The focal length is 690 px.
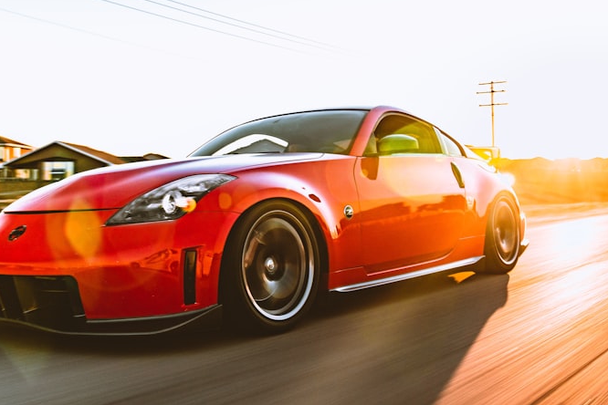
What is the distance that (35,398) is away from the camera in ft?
9.04

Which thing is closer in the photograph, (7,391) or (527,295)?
(7,391)

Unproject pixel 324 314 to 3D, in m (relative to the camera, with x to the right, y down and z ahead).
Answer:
(0.13, 0.72, 4.46)

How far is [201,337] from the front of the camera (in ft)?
12.5

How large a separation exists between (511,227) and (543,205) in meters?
20.8

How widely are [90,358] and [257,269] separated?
0.95 metres

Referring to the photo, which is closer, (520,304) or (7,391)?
(7,391)

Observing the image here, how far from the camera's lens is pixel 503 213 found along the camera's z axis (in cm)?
618

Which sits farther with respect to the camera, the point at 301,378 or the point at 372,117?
the point at 372,117

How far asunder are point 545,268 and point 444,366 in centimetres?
366

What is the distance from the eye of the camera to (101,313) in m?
3.30

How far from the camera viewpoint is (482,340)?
3.71 m

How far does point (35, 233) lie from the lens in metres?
3.48

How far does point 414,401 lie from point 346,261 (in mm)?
1576

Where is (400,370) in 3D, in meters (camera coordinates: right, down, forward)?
(0.44, 0.76, 3.14)

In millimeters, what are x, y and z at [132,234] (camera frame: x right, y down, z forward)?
(-818, 154, 3343)

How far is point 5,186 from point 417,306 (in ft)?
129

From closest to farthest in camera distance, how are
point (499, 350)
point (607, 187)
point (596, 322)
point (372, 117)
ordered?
point (499, 350) → point (596, 322) → point (372, 117) → point (607, 187)

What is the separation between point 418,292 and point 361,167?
1.35 metres

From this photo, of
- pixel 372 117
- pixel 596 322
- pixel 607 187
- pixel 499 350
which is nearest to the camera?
pixel 499 350

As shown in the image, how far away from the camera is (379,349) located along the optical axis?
3.53 metres

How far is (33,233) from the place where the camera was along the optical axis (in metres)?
3.49

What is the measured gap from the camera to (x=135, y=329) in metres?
3.31
